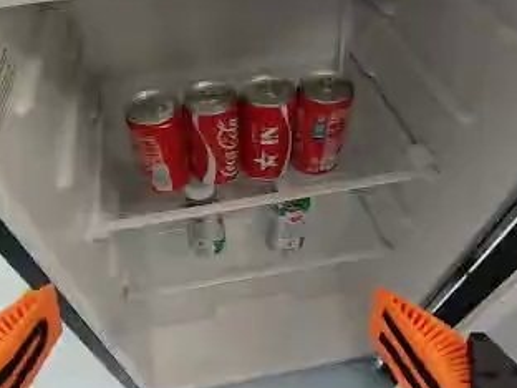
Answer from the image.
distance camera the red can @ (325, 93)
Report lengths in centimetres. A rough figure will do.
39 centimetres

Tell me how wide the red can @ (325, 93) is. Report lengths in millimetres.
48 millimetres

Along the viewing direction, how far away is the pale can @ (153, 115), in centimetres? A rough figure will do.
38 centimetres

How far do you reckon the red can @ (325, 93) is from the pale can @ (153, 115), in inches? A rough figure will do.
7 inches

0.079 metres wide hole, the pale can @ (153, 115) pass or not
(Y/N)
Y

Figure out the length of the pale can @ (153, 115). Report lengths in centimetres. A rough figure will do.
11 centimetres

